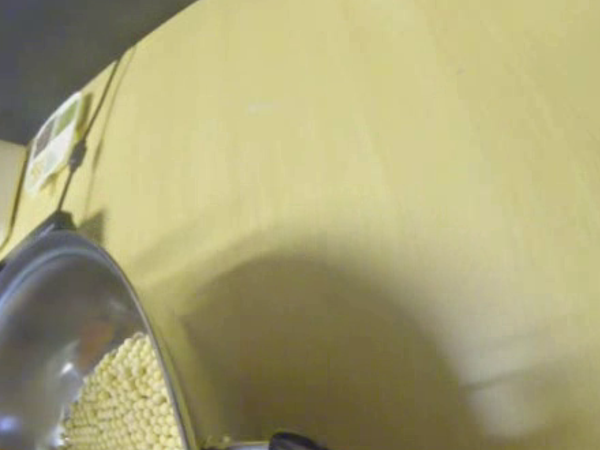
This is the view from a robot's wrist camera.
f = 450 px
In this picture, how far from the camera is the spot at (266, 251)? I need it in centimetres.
29.8 cm
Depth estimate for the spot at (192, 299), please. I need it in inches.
12.8 in
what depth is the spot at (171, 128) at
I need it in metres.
0.435 m
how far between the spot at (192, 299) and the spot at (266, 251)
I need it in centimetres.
7.8 cm
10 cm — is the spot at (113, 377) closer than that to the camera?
No
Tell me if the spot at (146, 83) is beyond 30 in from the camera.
No
